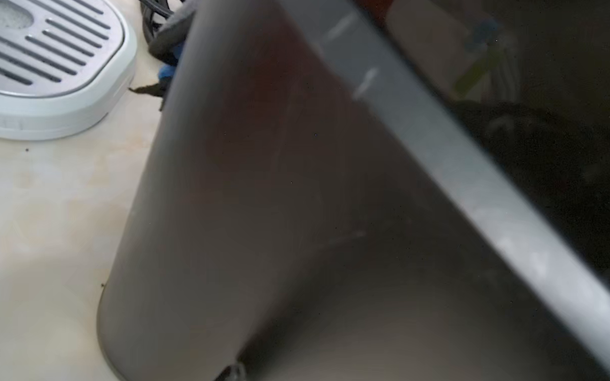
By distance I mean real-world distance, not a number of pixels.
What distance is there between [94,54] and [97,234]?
0.332 ft

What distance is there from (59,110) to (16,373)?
11.7 centimetres

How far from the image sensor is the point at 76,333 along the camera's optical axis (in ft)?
0.574

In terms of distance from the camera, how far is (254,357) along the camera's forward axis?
9.2 cm

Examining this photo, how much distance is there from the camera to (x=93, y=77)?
218 millimetres

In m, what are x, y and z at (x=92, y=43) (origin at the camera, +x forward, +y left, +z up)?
(0.229, 0.124, 0.083)

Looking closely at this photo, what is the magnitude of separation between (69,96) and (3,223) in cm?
6.6

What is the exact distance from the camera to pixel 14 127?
0.650 feet

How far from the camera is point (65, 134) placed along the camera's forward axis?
0.709 feet

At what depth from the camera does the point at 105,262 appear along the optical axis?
0.638 feet

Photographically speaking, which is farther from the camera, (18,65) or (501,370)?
(18,65)

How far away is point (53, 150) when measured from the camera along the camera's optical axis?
0.212 m

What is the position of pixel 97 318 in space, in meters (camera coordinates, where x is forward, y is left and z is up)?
(0.176, 0.094, -0.056)

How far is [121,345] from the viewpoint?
0.506ft

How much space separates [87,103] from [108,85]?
0.018 m

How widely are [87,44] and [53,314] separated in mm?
144

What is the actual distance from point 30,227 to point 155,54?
0.136m

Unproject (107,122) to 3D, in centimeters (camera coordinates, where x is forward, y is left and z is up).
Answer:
(23.5, 11.8, 3.9)

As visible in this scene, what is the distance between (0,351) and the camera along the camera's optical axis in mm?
162
